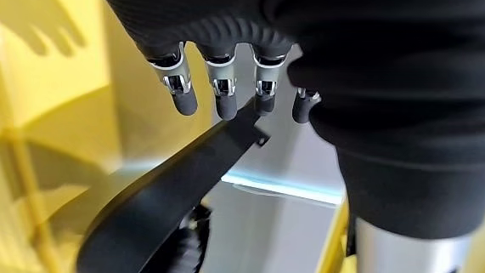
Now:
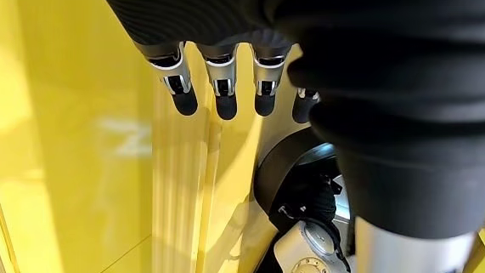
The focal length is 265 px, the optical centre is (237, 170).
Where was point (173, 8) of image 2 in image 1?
on the gripper
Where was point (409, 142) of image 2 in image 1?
on the gripper
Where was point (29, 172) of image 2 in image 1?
out of view
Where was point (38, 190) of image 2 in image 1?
out of view
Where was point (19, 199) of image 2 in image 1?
out of view
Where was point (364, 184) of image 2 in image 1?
on the gripper
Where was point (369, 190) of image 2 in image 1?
on the gripper
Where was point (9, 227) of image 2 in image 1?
out of view
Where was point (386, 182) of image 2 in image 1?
on the gripper
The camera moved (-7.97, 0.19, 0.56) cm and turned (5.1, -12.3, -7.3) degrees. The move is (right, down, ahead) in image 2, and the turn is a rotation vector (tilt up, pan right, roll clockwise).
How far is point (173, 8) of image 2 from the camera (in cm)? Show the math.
In image 1: it moves with the camera, so can't triangulate
Estimated depth ≈ 7.1 cm
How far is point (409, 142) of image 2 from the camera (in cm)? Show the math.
In image 1: it moves with the camera, so can't triangulate
Estimated depth ≈ 5.1 cm
